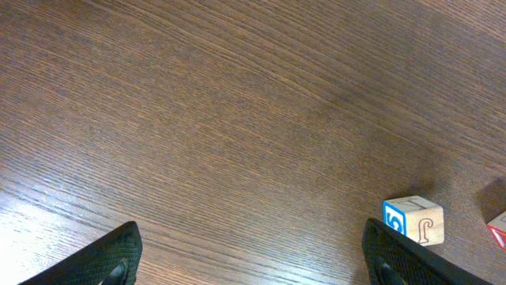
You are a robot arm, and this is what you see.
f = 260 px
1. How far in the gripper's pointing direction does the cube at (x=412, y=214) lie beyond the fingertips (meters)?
About 0.079 m, forward only.
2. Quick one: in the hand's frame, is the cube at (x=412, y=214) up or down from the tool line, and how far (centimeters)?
You'd move 6.1 cm down.
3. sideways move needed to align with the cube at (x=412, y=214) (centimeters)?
Something like 12.1 cm to the right.
